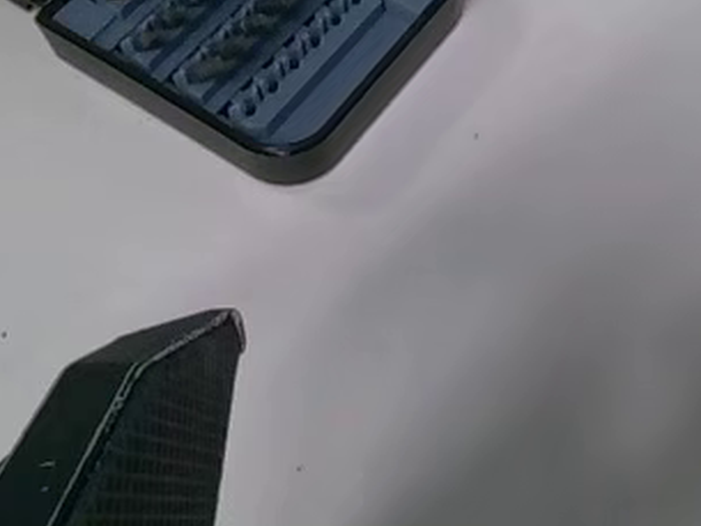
Figure out the depth difference between the surface at x=612, y=240 and the closer surface at x=44, y=460
A rough figure will do.
About 0.14 m.

Judge whether the surface at x=515, y=3 lies more than 0.1 m away from the camera. (yes/no)
Yes.

Can you tell how far the surface at x=522, y=451 is from the camera? A rough figure will do.
About 0.18 m.

Which object, the surface at x=196, y=416 or the surface at x=322, y=17, has more distance to the camera?
The surface at x=322, y=17.

